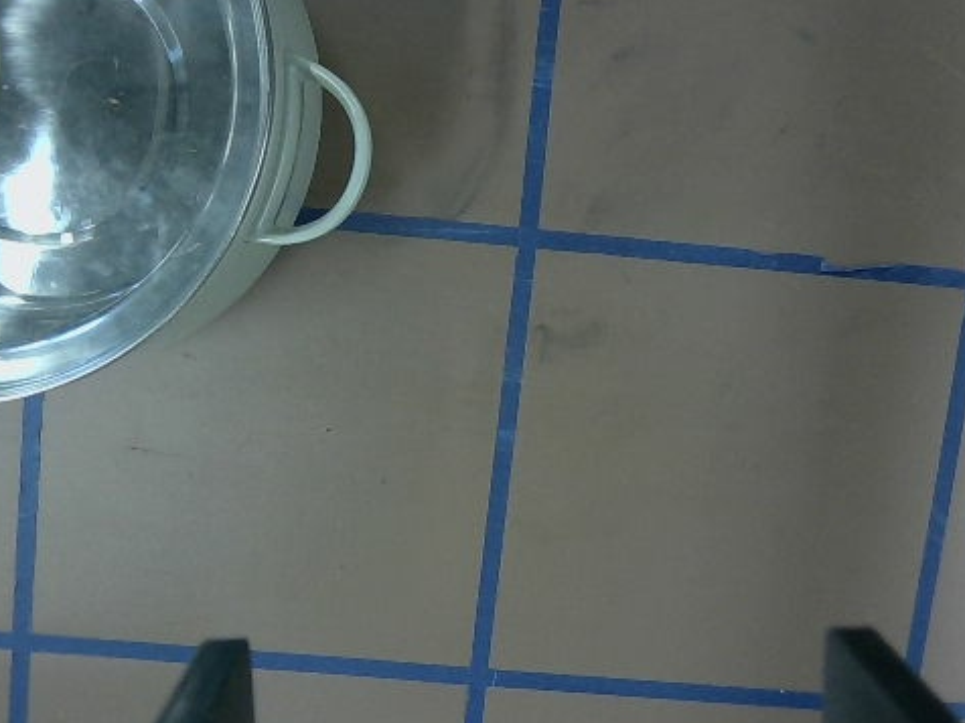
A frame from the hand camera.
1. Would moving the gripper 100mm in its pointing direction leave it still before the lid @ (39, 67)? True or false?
True.
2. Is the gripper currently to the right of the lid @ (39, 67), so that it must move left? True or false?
True.
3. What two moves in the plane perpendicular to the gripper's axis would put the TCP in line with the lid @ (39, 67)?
Left 164mm; up 127mm.
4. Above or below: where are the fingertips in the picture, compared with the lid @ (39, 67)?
Below.
